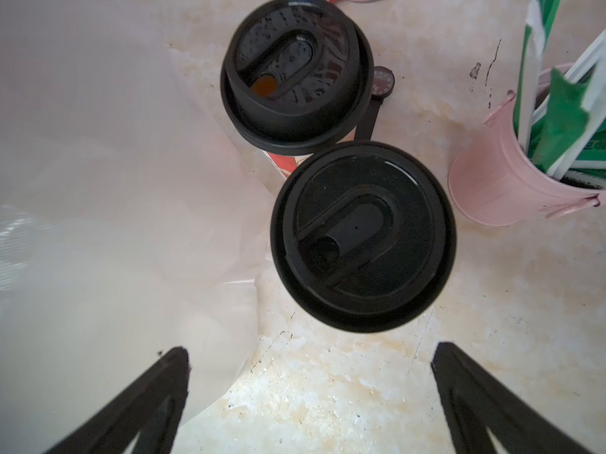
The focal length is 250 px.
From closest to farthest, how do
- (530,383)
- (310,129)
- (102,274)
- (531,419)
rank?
(531,419) < (310,129) < (530,383) < (102,274)

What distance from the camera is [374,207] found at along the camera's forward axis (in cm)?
11.2

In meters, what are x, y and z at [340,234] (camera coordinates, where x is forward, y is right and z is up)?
(0.111, 0.017, -0.003)

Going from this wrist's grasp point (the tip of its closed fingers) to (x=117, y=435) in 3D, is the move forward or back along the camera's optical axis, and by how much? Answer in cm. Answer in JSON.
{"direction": "back", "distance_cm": 3.1}

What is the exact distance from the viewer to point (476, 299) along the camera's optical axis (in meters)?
0.265

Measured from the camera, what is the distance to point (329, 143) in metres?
0.141

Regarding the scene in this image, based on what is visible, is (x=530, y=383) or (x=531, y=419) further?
(x=530, y=383)

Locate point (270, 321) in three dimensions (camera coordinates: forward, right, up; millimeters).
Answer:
(291, -37, -100)

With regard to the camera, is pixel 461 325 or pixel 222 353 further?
pixel 222 353

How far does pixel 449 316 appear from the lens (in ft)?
0.873

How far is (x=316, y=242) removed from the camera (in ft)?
0.370

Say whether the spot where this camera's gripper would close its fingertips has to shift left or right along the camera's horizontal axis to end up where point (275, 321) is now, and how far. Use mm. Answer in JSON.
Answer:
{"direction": "left", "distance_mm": 34}

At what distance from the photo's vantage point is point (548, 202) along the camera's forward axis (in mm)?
190

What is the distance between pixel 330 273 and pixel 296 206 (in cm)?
3.2

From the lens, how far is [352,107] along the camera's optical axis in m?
0.138

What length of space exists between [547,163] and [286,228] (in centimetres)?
16.9

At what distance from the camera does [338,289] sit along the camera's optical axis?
108mm

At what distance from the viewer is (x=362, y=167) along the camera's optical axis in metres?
0.117

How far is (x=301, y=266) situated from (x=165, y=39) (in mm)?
441

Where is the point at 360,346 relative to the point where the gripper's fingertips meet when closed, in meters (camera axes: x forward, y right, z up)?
(0.178, 0.058, -0.071)

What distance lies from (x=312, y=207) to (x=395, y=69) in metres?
0.300

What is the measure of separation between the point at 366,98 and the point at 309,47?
0.133 ft

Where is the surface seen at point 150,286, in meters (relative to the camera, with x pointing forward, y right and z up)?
(0.319, -0.187, -0.068)

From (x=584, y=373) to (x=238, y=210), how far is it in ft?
1.290

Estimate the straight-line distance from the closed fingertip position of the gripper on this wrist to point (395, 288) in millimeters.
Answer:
45

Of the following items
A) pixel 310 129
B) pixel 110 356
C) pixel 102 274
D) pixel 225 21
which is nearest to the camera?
pixel 310 129
